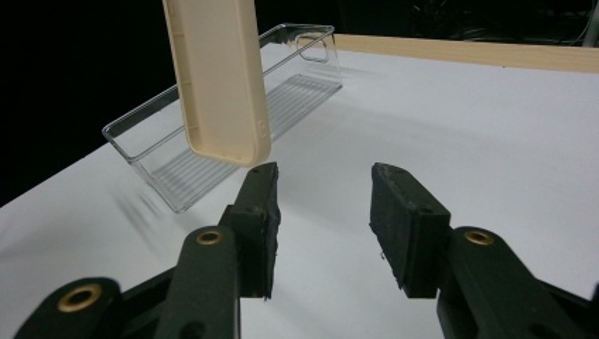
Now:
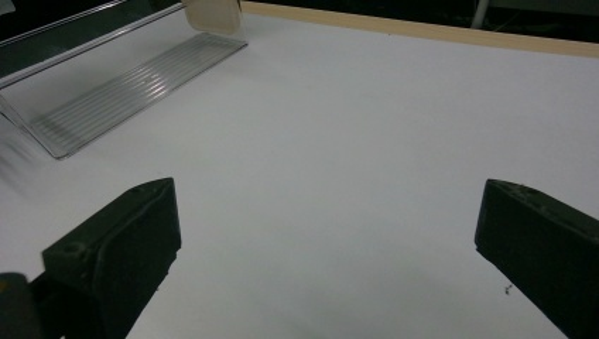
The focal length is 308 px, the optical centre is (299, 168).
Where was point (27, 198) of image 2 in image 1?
[154, 252]
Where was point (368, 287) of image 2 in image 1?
out of view
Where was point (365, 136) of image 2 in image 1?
[495, 202]
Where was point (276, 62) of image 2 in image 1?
[376, 106]
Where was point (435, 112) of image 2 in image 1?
[590, 172]
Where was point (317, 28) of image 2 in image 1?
[417, 64]
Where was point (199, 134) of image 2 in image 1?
[304, 192]
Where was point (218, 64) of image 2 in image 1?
[315, 109]
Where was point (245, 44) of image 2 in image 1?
[339, 86]
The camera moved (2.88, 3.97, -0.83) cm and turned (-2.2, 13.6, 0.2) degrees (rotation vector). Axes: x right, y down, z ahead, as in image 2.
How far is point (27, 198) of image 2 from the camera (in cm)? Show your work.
Match in image 1: (154, 252)
Lens distortion: small
Without the rotation = (154, 252) rotated by (2.2, -13.6, -0.2) degrees = (54, 252)
Disparity in y = 252 - 198 = 54 px
Pixels from centre = 252 - 168 = 84 px
Depth = (focal length × move down - pixels from centre × move ahead) / disparity = (308 × 3.97 - 84 × (-0.83)) / 54 = (1222.76 - (-69.72)) / 54 = 1292.48 / 54 = 23.9 cm
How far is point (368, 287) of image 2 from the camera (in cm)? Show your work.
Match in image 1: out of view, so can't triangulate
Depth by eye ≈ 16.0 cm
